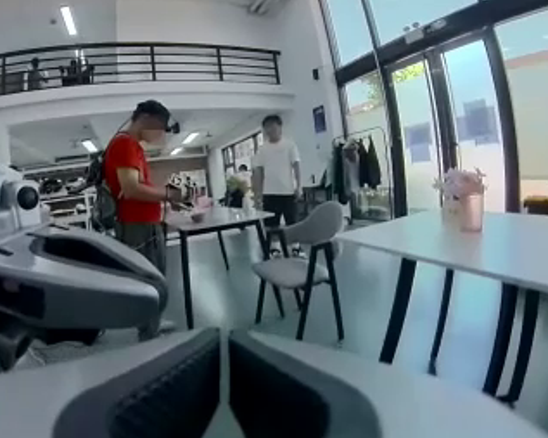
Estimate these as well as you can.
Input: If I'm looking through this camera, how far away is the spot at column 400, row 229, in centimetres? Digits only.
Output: 95.5
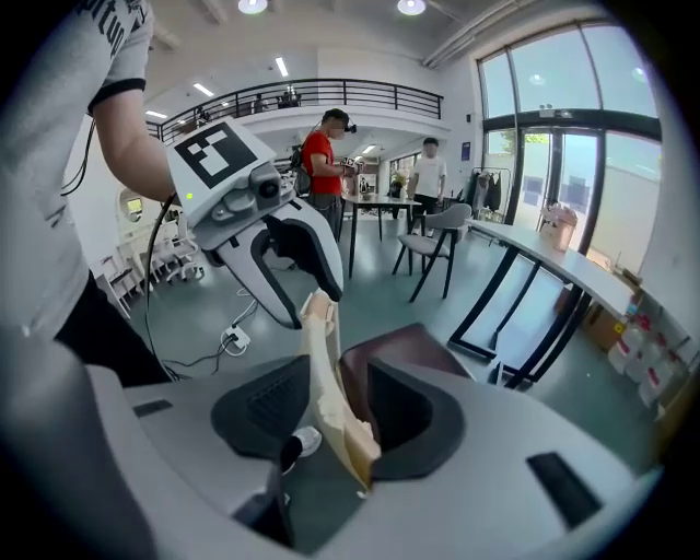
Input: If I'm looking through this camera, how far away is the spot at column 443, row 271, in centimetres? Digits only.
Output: 178.8
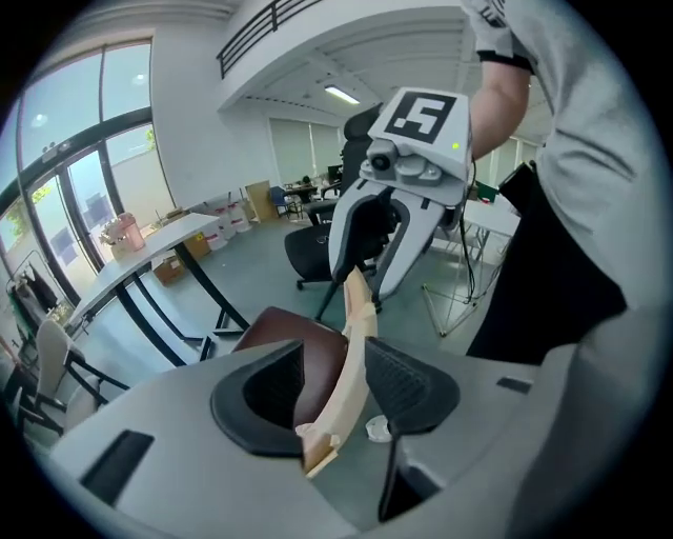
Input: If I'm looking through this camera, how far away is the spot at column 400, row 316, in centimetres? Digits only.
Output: 98.9
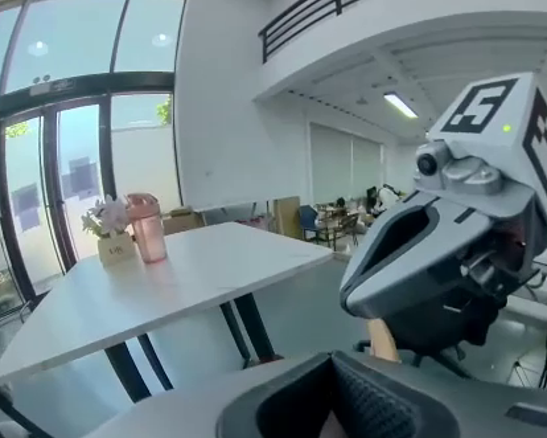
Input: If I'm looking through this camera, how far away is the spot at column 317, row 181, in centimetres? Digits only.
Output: 449.7
